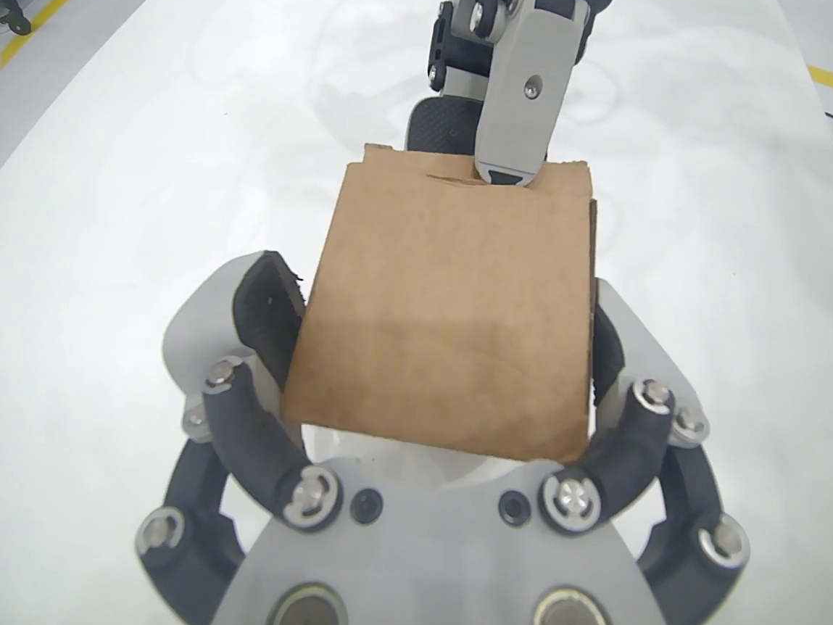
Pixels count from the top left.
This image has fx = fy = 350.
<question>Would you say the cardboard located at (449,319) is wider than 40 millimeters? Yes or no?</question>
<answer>yes</answer>
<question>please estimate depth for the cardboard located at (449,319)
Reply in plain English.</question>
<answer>It's about 101 millimeters away.</answer>
